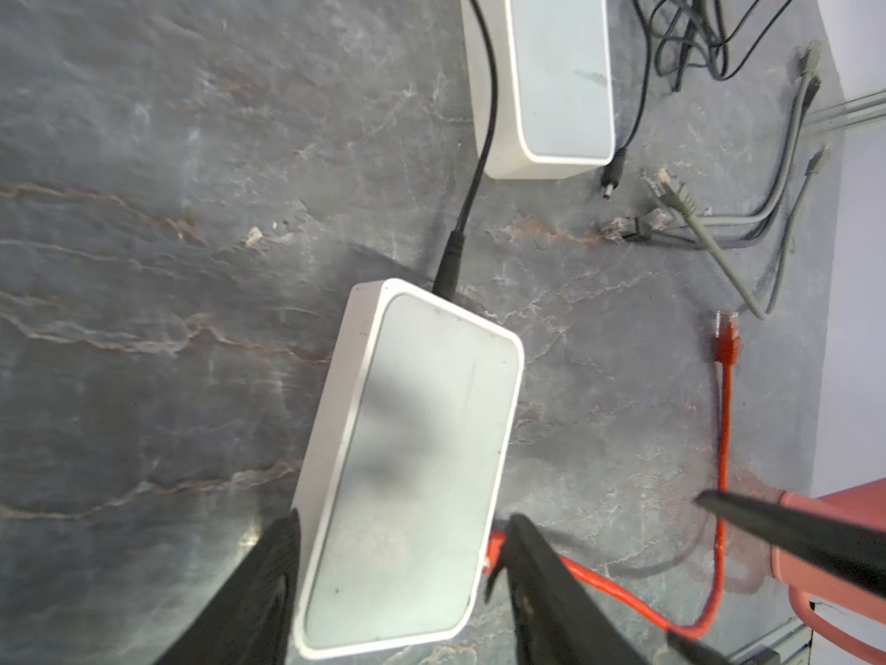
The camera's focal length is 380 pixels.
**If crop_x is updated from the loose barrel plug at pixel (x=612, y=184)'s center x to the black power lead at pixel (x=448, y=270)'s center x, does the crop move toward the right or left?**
left

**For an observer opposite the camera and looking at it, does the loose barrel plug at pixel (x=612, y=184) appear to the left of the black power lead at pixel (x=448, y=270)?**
yes

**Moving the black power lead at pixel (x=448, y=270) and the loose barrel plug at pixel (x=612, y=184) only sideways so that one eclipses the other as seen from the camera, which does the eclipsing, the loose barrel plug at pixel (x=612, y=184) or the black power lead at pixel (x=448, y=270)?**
the black power lead

